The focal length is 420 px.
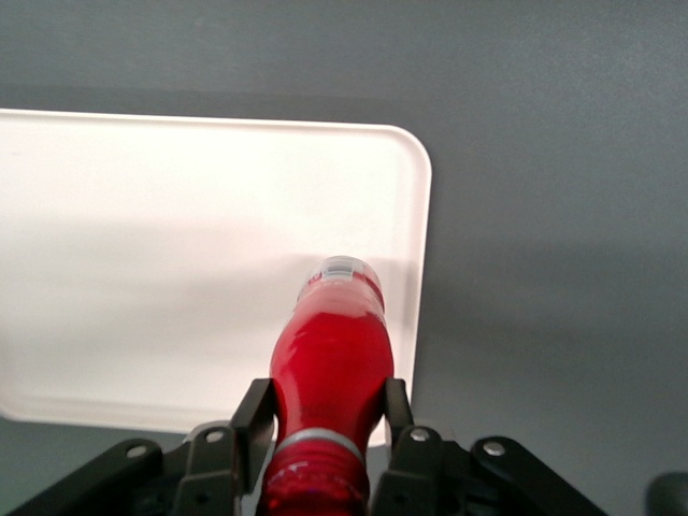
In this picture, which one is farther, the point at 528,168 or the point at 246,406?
the point at 528,168

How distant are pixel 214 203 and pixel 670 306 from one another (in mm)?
373

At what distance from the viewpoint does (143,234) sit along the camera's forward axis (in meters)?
0.333

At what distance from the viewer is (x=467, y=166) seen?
30.9cm

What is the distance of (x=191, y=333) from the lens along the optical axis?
354mm

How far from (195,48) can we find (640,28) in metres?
0.309

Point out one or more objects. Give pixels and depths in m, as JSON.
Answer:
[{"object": "red bottle", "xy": [330, 366], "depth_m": 0.145}, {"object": "pale tray", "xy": [162, 235], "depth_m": 0.333}]

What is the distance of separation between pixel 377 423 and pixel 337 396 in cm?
2.0

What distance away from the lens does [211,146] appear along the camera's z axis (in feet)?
1.025

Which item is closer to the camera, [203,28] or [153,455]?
[153,455]

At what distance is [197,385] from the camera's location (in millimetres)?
367

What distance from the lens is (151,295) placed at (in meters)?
0.347

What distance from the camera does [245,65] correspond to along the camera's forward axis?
0.975ft

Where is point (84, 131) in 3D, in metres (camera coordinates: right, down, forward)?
(-0.202, -0.097, 0.313)

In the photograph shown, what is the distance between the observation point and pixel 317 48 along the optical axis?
0.292 m

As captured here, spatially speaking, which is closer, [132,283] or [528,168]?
[528,168]

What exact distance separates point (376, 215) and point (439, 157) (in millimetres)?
63

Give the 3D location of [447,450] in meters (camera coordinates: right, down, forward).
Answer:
(0.025, 0.050, 0.106)
